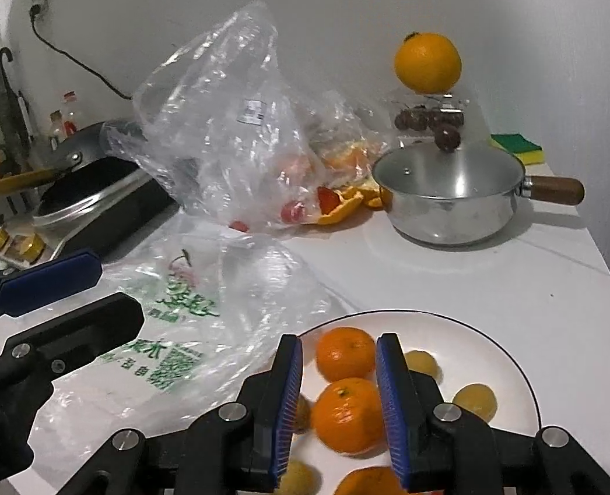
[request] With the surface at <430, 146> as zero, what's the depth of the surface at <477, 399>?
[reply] -8.4 inches.
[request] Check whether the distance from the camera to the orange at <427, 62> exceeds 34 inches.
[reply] No.
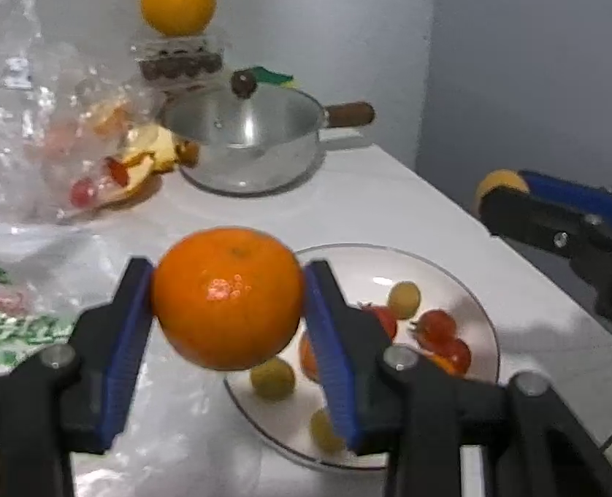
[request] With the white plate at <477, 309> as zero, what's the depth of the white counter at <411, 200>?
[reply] 6.2 inches.
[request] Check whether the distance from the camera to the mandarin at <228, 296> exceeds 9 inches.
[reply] No.
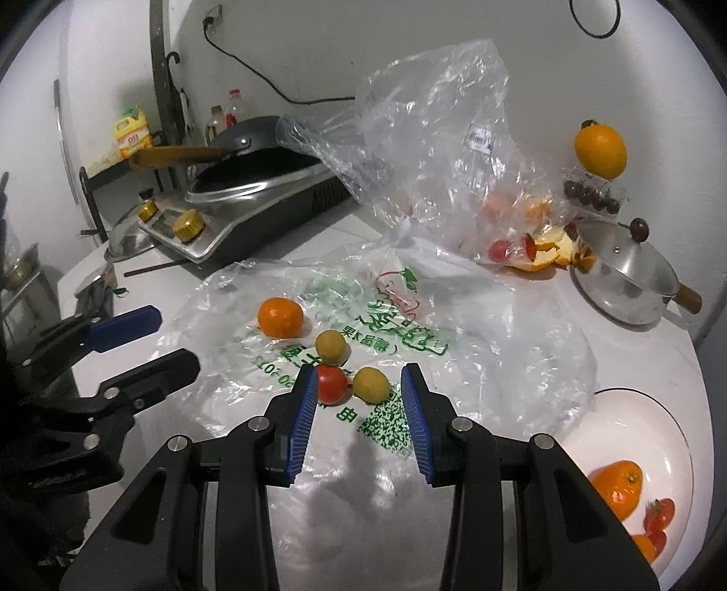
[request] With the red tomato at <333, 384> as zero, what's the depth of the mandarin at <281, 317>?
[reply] 1.7 inches.
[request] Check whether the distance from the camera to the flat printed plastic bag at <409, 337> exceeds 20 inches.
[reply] No.
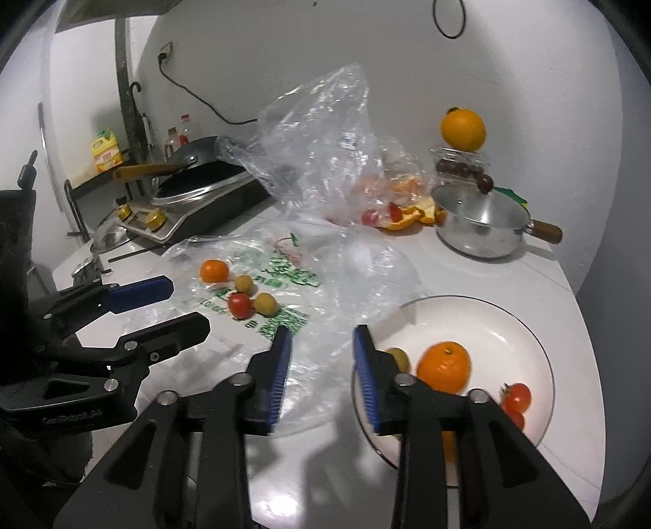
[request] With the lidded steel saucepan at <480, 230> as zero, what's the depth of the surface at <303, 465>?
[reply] -5.6 inches.
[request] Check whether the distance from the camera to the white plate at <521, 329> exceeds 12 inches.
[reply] No.
